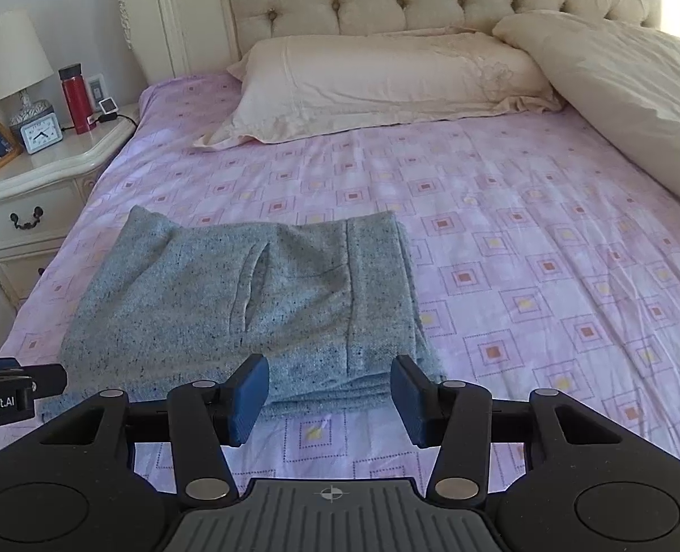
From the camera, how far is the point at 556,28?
0.67 meters

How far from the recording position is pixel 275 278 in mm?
309

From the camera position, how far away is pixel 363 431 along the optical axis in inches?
9.71

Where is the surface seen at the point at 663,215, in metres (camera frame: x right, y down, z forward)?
(0.386, -0.069, 0.392)

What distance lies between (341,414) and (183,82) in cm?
98.3

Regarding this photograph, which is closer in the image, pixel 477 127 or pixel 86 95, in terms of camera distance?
pixel 477 127

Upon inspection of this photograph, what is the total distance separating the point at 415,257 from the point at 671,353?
0.795 ft

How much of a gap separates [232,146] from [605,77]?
637 millimetres

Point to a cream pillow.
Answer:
(381,77)

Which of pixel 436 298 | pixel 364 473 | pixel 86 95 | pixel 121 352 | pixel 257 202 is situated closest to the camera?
pixel 364 473

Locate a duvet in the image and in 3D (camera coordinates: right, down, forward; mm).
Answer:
(675, 128), at (466, -200, 419)

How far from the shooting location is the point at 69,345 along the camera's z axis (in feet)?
0.91

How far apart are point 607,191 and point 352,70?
0.45m

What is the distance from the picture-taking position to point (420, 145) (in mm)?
579

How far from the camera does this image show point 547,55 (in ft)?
2.12

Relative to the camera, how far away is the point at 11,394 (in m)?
0.13

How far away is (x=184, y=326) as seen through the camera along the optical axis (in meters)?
0.27

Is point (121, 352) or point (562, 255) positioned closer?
point (121, 352)

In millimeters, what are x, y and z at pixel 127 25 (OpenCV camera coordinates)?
(-546, -643, 846)
